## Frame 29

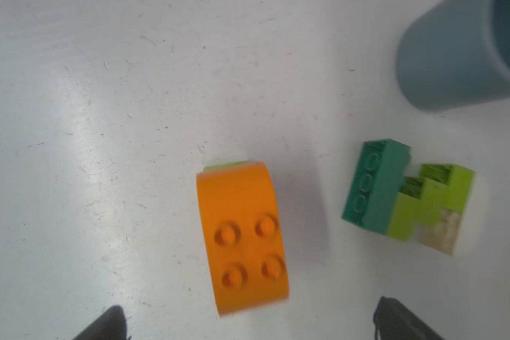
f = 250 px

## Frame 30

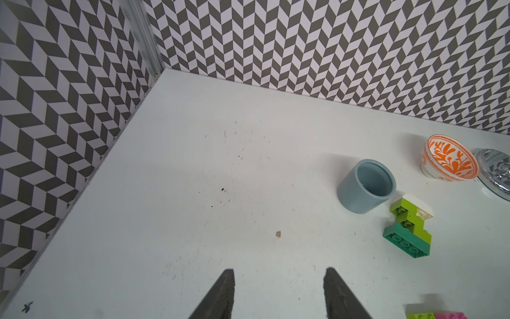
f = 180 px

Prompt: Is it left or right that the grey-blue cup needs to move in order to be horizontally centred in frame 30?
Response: Left.

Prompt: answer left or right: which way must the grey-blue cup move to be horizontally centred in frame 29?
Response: Left.

